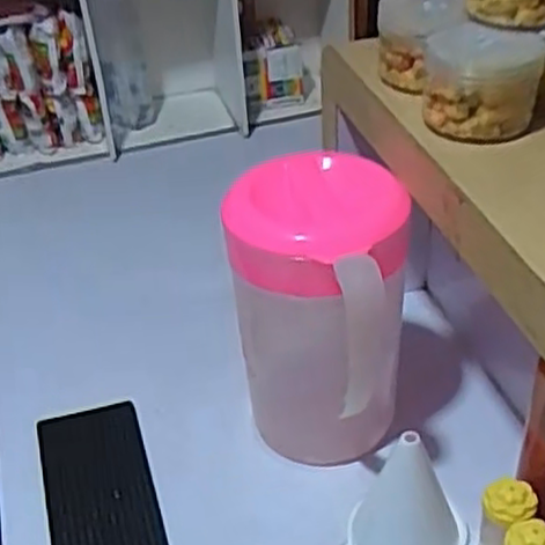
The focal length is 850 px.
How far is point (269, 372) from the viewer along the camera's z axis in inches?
33.20

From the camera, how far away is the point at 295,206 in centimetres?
70.9

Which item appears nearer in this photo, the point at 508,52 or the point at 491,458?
the point at 508,52

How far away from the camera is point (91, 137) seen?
1.335 meters

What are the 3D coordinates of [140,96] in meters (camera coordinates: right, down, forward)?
(-0.202, -0.266, 1.388)

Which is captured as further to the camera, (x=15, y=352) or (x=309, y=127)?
(x=309, y=127)

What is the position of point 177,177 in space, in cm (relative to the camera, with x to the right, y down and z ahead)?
(-14.8, -14.4, 139.0)

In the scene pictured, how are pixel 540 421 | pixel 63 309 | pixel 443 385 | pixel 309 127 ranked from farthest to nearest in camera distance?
1. pixel 309 127
2. pixel 63 309
3. pixel 443 385
4. pixel 540 421

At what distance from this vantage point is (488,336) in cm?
93.5

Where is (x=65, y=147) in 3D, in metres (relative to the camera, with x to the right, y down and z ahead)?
(-0.304, -0.179, 1.321)

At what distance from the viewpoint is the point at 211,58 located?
1434mm

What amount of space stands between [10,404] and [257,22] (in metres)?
0.754

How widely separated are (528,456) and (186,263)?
1.681 feet

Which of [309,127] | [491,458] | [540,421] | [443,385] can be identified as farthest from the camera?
[309,127]

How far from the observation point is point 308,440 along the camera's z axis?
821mm

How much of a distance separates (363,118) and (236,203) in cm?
17.8

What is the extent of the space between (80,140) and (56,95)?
7.8cm

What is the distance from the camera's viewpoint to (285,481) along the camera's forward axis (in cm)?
81.7

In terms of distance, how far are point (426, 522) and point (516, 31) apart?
0.411 m

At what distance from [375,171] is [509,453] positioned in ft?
0.933

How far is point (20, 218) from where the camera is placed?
1.284 m

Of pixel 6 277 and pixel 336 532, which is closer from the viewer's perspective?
pixel 336 532

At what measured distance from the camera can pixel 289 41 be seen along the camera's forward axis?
1.394 m
